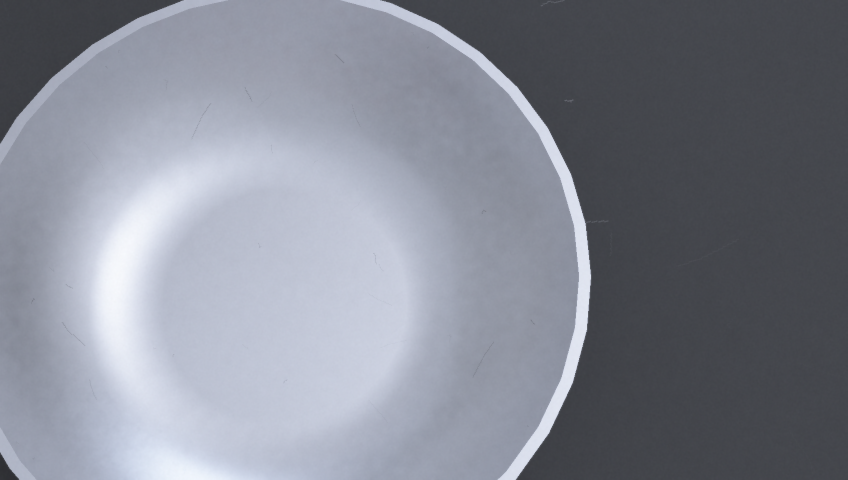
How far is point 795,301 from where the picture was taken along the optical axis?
417 mm

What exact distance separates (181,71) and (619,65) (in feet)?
0.416

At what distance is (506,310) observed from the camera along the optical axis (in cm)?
40.2

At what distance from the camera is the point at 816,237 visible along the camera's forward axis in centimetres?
42.3

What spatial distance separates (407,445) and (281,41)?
4.60 inches

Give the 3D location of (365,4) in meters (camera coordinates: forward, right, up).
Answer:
(0.406, -0.016, 0.064)

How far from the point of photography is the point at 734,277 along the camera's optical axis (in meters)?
0.419

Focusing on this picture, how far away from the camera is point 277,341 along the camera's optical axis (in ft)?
1.344

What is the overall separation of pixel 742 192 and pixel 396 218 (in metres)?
0.099

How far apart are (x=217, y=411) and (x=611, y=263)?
0.116 metres

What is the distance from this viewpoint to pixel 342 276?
0.415 metres

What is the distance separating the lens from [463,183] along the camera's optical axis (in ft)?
1.360

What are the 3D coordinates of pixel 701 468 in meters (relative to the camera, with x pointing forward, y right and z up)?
(0.403, 0.075, -0.061)

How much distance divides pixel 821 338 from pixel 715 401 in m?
0.035

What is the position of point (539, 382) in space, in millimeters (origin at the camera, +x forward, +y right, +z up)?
(382, 29, -36)

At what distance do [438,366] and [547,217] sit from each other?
50mm

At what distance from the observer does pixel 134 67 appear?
1.345ft

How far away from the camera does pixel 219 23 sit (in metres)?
0.411
